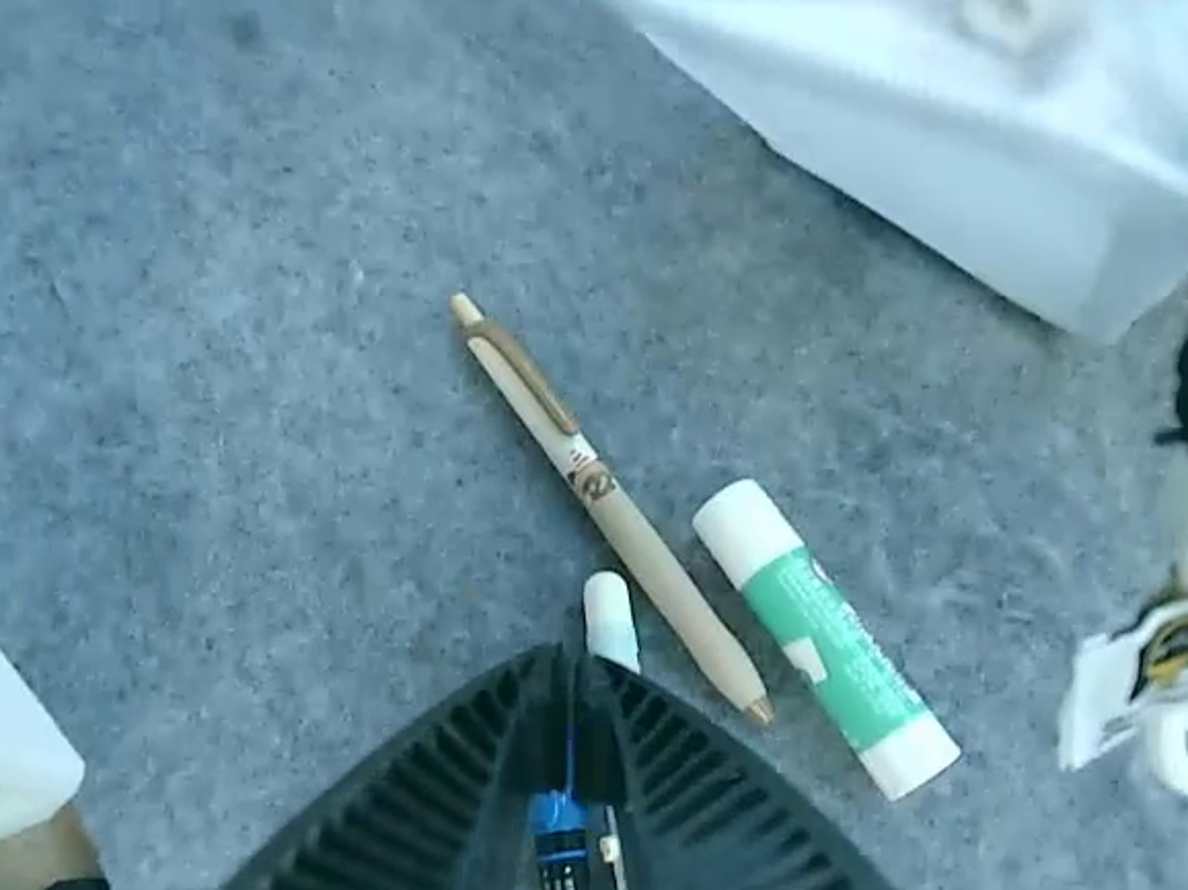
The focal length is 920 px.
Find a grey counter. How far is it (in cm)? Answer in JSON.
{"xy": [202, 307], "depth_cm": 25.9}
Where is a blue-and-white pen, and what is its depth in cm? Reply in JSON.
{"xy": [558, 841], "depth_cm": 20.0}
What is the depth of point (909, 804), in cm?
21.4
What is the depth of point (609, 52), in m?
0.31
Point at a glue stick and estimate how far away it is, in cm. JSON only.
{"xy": [829, 671], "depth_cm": 21.0}
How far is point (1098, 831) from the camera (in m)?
0.21
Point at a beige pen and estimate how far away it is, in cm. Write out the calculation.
Position in the image: (603, 504)
Edges: (452, 297), (768, 722)
Size in pixels = √((768 − 452)² + (722 − 297)²) = 530 px
Actual size ≈ 14.2 cm
Distance = focal length × actual size ÷ size in pixels = 920 × 14.2 ÷ 530 = 24.6 cm
